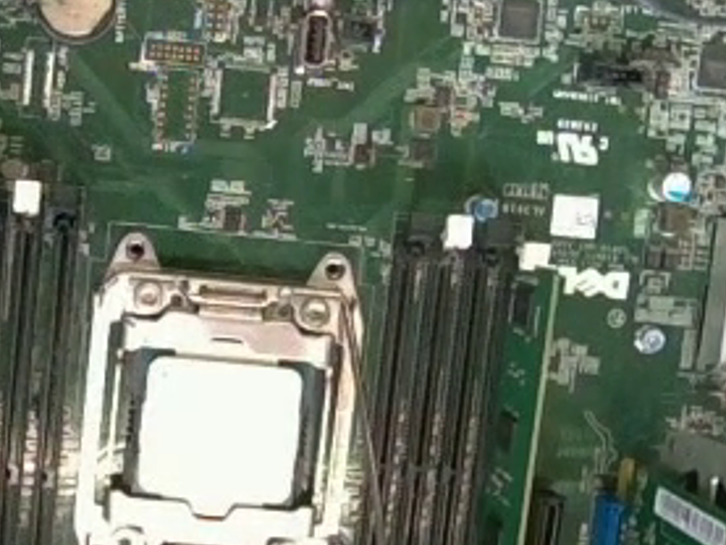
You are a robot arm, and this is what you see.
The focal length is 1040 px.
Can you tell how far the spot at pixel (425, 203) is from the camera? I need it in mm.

301 millimeters.

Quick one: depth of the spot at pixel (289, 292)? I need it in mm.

291 millimeters.

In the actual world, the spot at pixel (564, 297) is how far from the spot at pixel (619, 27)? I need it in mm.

78 millimeters.

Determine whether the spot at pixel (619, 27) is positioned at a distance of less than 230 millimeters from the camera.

Nope.

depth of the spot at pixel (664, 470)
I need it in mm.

293 millimeters.

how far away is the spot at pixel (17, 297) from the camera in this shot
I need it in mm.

279 millimeters.

